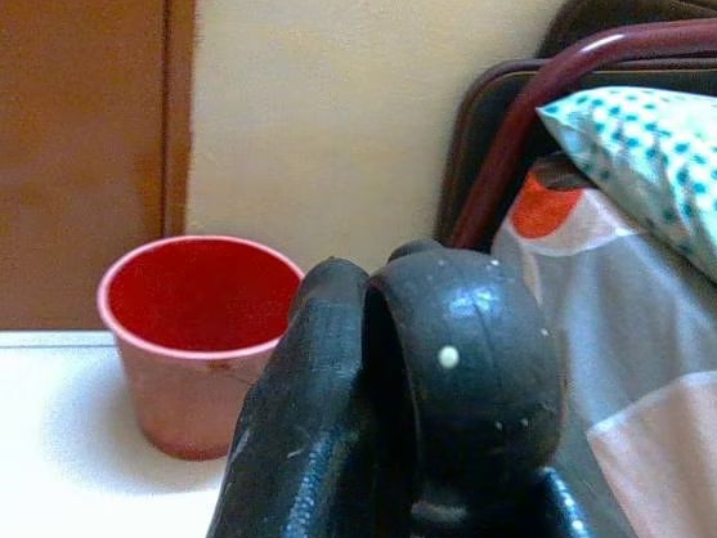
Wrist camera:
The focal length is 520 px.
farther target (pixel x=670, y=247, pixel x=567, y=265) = pixel x=567, y=265
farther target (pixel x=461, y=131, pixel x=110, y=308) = pixel x=461, y=131
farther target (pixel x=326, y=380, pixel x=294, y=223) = pixel x=294, y=223
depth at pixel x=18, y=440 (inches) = 31
